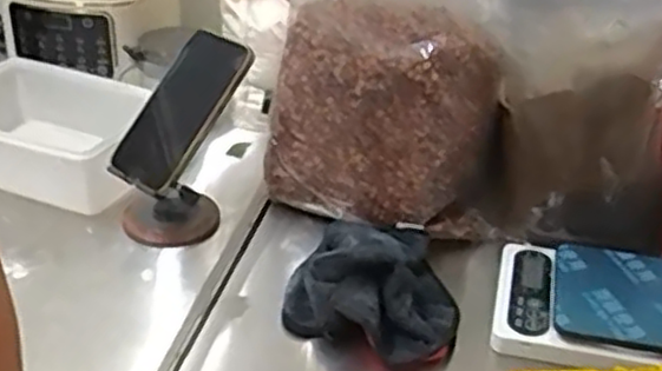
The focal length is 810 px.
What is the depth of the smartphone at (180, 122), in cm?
74.6
